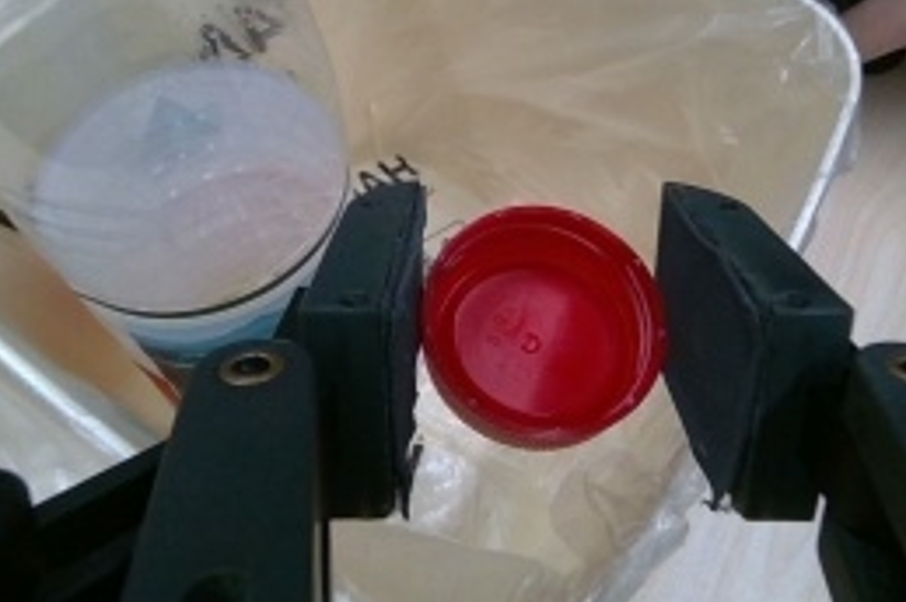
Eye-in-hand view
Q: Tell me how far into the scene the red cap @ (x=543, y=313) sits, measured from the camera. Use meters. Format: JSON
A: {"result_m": 0.092}
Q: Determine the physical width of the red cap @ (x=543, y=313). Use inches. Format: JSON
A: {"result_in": 1.1}
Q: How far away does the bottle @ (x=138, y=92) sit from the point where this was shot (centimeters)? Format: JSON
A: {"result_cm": 10.9}
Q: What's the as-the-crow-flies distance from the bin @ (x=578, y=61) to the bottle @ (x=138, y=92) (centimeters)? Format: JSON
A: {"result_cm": 14.0}
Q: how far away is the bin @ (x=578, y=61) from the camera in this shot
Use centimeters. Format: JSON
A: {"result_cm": 22.2}
